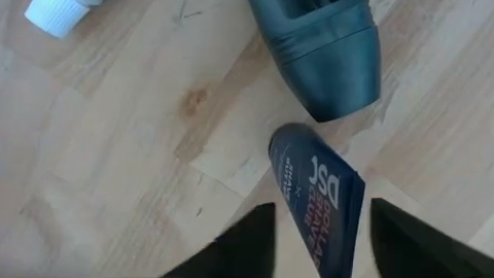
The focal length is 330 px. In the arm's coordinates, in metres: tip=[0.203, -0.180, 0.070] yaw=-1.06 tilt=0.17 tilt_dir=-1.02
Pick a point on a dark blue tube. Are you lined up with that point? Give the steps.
Dark blue tube: at (312, 195)
Where the gripper would land: (320, 209)
Offset right in the image ≈ -0.002 m
Offset up in the image ≈ 0.003 m
Image right, in the arm's axes = (cos(yaw), sin(yaw)) = (cos(-1.06), sin(-1.06)) = (0.489, -0.872)
Image up, in the arm's axes = (-sin(yaw), cos(yaw)) = (0.872, 0.489)
Move = offset right × image right + offset up × image up = -0.002 × (0.489, -0.872) + 0.003 × (0.872, 0.489) = (0.002, 0.003) m
Goal = tip + move = (0.203, -0.180) + (0.002, 0.003) = (0.205, -0.177) m
Distance to move = √(0.002² + 0.003²) = 0.004 m
Lined up (within 0.02 m)? 0.004 < 0.02, so yes
